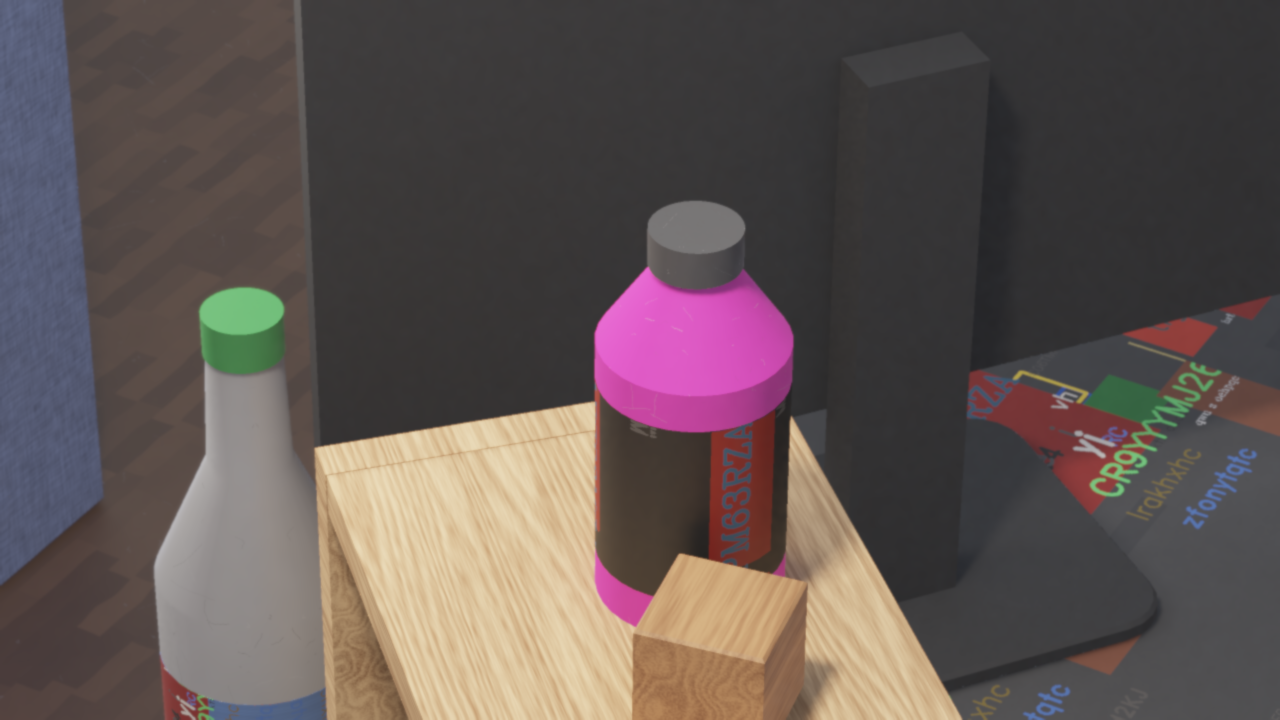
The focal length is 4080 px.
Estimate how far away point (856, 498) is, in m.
1.753
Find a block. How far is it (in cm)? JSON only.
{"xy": [720, 645], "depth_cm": 123.7}
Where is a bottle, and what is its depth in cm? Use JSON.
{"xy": [690, 413], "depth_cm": 125.7}
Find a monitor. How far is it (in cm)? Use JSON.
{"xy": [862, 230], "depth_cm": 167.3}
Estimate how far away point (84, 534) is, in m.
3.247
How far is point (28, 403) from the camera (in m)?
3.144
